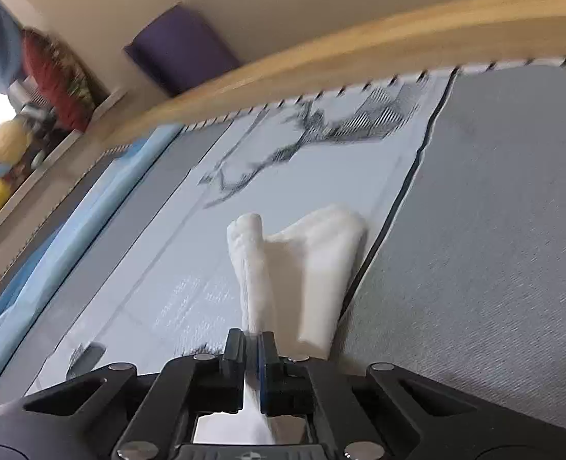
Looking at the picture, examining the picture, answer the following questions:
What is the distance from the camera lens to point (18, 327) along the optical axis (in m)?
0.486

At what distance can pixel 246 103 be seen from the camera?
0.520 m

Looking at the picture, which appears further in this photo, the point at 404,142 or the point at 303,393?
the point at 404,142

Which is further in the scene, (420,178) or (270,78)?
(270,78)

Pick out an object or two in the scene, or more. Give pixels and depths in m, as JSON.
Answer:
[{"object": "wooden bed rail", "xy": [410, 40], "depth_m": 0.300}, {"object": "white sleeve", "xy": [256, 265], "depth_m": 0.177}]

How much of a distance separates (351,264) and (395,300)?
0.102ft

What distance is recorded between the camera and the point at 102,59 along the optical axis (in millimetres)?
1046

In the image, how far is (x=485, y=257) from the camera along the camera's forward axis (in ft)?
0.552

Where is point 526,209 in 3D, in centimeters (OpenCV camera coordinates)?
(12.7, -1.2, 17.0)

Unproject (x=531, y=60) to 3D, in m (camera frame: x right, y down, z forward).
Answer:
(0.201, -0.137, 0.238)

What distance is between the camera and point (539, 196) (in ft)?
0.556

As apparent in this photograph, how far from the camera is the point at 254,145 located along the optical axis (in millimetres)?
419

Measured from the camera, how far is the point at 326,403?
0.073 meters

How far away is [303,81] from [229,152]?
0.121 metres

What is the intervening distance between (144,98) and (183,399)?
1.238 metres

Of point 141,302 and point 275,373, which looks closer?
point 275,373

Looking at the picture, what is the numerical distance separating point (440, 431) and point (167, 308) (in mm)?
269

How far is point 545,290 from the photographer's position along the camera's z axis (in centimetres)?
13.7
